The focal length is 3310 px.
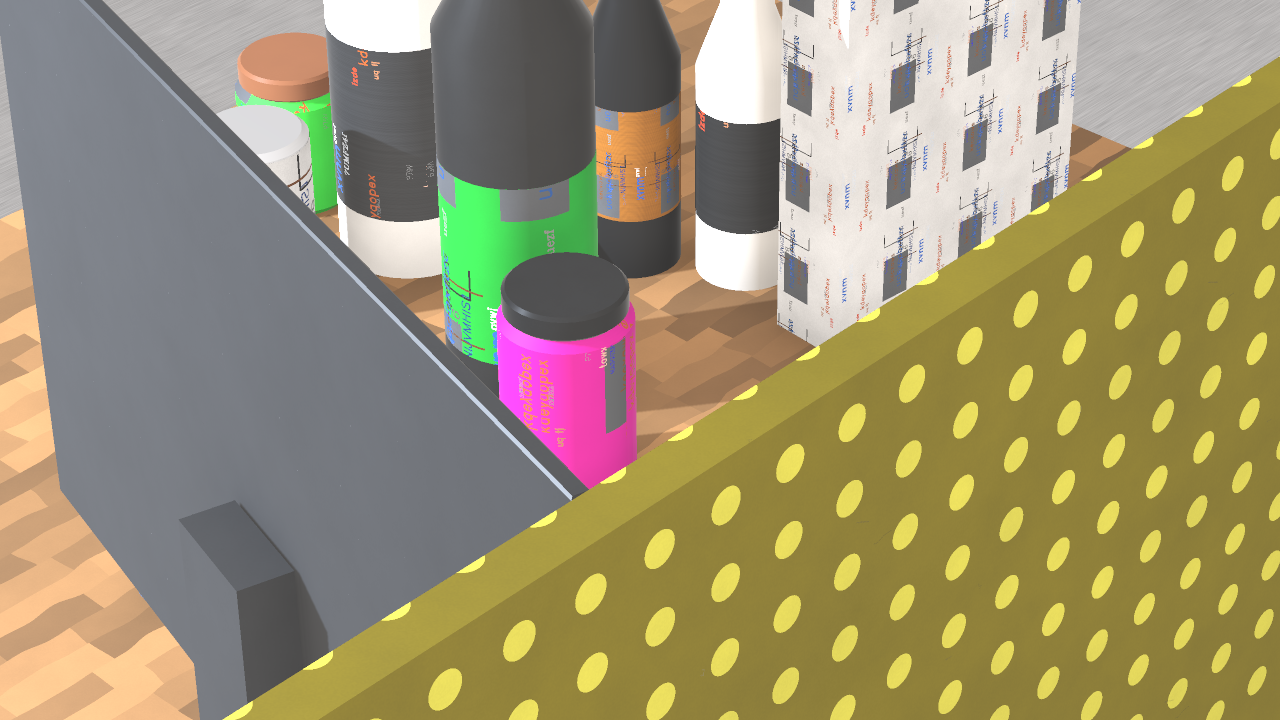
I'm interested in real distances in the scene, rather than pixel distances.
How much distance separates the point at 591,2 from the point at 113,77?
996 millimetres

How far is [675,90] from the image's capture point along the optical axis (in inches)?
76.47

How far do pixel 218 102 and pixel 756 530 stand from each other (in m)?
2.533

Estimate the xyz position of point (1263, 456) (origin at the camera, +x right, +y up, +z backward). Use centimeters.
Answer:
(25.0, -3.9, -132.8)

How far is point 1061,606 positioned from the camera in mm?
1248

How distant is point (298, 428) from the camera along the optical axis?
1.251m

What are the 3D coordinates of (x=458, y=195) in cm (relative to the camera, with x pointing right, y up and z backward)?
(-9.9, 8.9, -179.9)

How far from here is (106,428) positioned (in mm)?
1477

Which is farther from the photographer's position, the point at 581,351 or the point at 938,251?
the point at 938,251

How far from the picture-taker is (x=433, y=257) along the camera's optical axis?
1.993 meters

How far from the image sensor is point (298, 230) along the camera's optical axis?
1.187m

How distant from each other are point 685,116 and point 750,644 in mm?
1095

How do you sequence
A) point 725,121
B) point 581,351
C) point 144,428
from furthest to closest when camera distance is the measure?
point 725,121 → point 581,351 → point 144,428

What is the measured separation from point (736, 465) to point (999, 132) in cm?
92.0

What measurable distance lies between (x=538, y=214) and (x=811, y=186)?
174 mm

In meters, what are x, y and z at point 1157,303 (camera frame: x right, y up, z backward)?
(0.190, 0.021, -1.212)

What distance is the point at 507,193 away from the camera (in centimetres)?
178.4

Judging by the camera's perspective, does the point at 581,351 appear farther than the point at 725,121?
No

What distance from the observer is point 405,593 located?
3.946 feet

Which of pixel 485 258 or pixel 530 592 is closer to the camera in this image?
pixel 530 592

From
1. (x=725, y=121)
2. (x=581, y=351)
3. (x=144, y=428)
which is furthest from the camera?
(x=725, y=121)

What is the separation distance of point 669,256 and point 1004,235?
860 mm

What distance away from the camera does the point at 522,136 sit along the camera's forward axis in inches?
69.47
